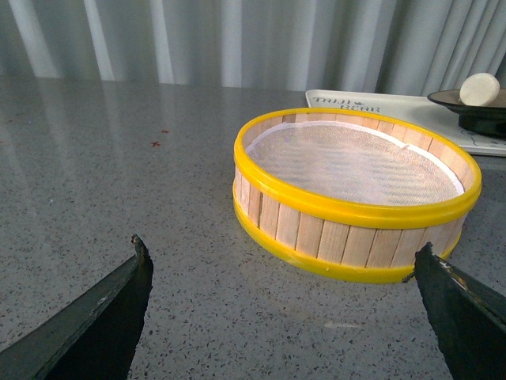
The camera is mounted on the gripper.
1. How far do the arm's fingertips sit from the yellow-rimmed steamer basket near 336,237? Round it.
Around 13 cm, I'd say.
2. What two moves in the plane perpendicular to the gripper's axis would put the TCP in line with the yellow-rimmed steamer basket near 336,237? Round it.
Shift 5 cm to the right and 7 cm down.
